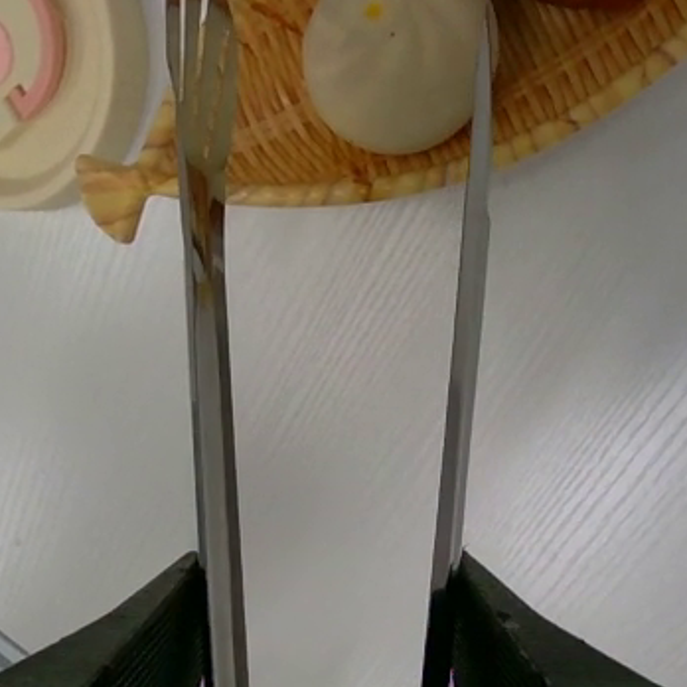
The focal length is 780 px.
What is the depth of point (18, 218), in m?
0.33
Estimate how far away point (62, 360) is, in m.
0.34
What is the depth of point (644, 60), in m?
0.21
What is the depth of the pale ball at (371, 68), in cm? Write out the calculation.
Real span ≈ 5.1 cm
Opposite edges: (303, 68), (474, 68)
Span in pixels = 474 - 303 = 171 px
Distance = focal length · real span / span in pixels = 780 · 5.1 / 171 = 23.3 cm
